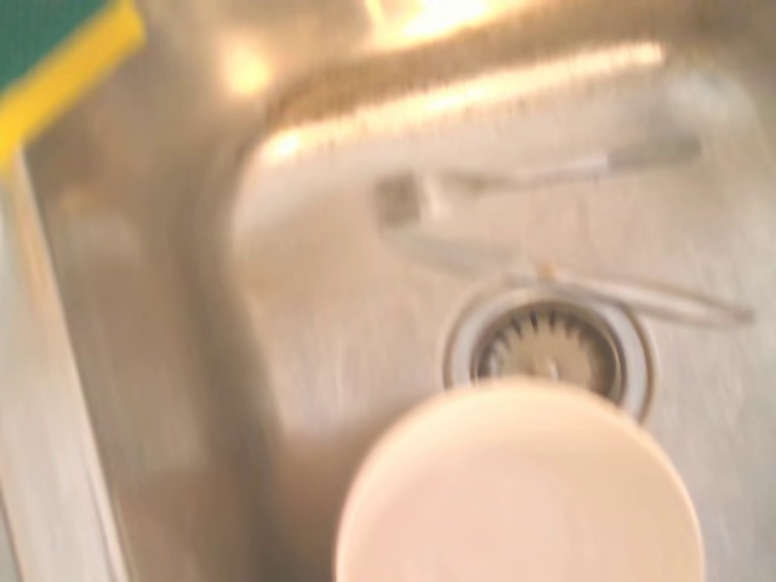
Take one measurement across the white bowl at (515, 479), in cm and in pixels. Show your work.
True size ≈ 14.7 cm
Edge pixels: (355, 480), (680, 480)
Size in pixels = 680 - 355 = 325 px
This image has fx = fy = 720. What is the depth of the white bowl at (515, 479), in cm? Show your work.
Depth = focal length · true size / size in pixels = 720 · 14.7 / 325 = 32.6 cm
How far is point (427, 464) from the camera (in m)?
0.350
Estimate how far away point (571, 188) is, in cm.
44.0
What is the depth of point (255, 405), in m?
0.412
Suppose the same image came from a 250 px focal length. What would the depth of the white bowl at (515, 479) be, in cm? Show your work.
Depth = focal length · true size / size in pixels = 250 · 14.7 / 325 = 11.3 cm
